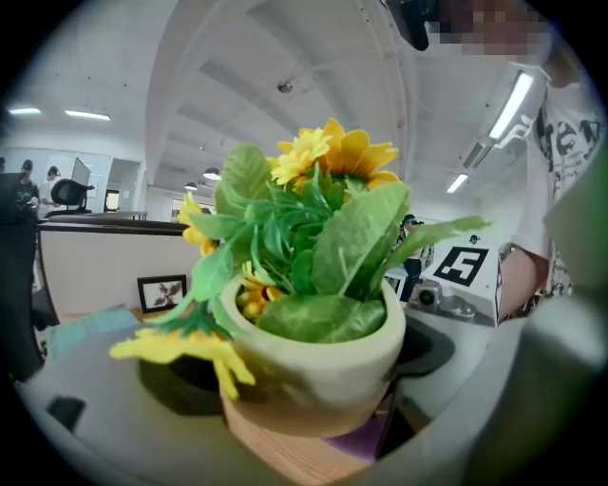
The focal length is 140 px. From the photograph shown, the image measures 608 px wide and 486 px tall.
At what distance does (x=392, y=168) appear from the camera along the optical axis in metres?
3.78

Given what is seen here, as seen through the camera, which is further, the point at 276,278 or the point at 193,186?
the point at 193,186

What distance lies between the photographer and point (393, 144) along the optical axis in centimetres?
283.3

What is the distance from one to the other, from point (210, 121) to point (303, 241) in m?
4.46

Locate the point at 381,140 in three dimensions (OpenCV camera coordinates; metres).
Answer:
(1.917, -2.481, 2.876)

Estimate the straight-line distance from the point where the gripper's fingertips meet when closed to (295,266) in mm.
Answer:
46

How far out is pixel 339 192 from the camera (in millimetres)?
102

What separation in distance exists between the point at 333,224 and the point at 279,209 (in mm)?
38

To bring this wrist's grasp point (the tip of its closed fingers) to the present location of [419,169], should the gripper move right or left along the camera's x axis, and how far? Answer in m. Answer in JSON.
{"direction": "right", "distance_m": 3.397}

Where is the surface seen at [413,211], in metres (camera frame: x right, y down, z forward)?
(3.863, -1.041, 4.282)

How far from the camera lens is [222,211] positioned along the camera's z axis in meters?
0.10

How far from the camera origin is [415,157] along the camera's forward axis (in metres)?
2.85

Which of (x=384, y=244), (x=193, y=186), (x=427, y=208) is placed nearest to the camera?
(x=384, y=244)

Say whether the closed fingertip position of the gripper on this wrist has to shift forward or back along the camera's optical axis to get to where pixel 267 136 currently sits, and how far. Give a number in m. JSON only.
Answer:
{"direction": "forward", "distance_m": 3.213}

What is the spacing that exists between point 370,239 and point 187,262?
0.53m

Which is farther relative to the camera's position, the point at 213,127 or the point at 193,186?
the point at 193,186

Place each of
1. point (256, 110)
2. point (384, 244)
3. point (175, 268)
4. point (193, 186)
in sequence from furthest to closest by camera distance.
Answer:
point (193, 186), point (256, 110), point (175, 268), point (384, 244)

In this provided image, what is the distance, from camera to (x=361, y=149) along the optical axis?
0.345ft

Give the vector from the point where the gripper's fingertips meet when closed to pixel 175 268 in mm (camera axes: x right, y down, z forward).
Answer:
(-416, 34, 250)

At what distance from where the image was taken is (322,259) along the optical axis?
0.08 meters

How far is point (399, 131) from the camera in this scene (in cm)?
211.0

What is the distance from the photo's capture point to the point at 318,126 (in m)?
2.93

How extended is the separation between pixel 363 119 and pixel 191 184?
6.25 metres

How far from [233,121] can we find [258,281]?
13.933ft

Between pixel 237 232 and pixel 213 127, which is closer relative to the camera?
pixel 237 232

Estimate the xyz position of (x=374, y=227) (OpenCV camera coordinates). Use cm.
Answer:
(4.1, -0.8, 7.7)

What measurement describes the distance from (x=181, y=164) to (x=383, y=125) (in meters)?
6.55
